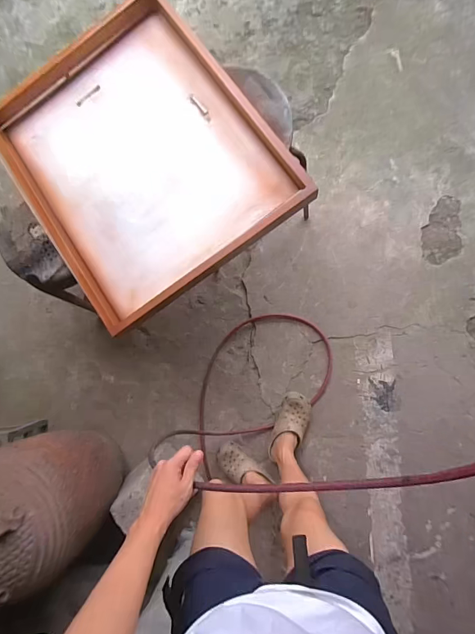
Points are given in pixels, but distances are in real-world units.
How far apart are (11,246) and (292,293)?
90.9cm

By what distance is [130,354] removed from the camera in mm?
1349

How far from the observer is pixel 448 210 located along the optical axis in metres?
1.274

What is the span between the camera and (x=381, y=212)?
1296 mm

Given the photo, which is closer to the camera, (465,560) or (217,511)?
(217,511)

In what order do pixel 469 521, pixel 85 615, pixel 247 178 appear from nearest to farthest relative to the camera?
pixel 85 615, pixel 247 178, pixel 469 521

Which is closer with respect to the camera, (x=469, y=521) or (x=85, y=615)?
(x=85, y=615)

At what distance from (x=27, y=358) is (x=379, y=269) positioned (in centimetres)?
141.2

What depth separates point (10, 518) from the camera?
773mm

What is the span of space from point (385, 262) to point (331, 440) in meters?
0.654

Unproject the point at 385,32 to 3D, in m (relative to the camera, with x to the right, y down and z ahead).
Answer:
(0.553, -1.066, 1.357)

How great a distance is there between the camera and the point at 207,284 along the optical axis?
1.337 m

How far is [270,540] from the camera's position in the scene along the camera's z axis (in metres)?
1.237

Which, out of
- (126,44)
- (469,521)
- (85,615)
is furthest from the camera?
(469,521)

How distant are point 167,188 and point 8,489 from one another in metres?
0.837

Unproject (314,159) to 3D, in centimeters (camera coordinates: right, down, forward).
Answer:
(28.9, -59.4, 135.2)

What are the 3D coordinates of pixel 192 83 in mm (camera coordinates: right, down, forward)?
(-120, -618, 941)

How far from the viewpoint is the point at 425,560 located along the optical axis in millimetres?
1206

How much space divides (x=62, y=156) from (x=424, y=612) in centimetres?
181.5

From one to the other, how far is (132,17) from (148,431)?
1.293 meters

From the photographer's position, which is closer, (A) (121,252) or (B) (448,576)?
(A) (121,252)

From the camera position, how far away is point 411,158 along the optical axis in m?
1.318

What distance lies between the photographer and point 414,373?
1233mm
